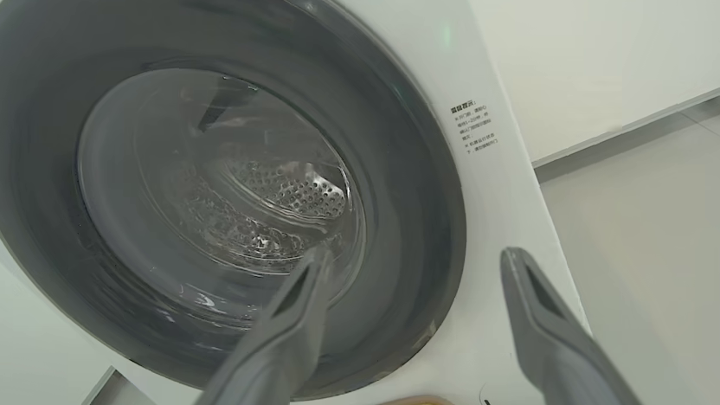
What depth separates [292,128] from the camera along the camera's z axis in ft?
1.35

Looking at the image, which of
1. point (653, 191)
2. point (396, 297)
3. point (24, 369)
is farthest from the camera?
point (24, 369)

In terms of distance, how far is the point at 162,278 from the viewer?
498mm

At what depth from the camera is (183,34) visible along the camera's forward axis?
13.26 inches

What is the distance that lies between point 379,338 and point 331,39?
11.17 inches

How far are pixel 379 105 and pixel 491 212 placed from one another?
0.490 feet

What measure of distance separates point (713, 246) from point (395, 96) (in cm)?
65.5

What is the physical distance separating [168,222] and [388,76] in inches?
12.45

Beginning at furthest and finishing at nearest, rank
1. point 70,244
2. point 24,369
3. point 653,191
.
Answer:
point 24,369
point 653,191
point 70,244

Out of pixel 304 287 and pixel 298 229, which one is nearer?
pixel 304 287

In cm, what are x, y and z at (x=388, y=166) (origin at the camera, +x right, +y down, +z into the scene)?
(2.4, -3.0, 34.9)

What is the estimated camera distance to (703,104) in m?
0.98

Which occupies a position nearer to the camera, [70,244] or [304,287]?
[304,287]

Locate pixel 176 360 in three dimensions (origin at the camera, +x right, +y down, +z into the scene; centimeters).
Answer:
(-20.6, 17.9, 49.6)

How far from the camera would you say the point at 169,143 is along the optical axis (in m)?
0.44

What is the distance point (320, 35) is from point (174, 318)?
13.99 inches

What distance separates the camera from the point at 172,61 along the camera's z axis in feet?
1.18

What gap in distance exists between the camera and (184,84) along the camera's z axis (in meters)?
0.39

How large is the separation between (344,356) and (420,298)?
4.54 inches

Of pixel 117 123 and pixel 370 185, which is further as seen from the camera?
pixel 117 123

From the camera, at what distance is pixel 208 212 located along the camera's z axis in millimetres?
488

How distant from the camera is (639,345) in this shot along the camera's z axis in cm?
56.4

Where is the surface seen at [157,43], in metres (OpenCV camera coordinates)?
(-0.155, -0.123, 0.348)
